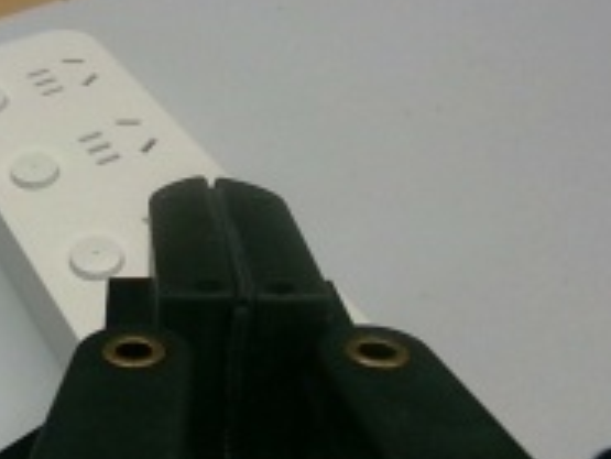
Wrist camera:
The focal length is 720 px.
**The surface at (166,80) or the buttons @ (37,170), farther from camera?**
surface at (166,80)

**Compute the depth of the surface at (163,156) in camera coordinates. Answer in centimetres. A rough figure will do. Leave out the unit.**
23

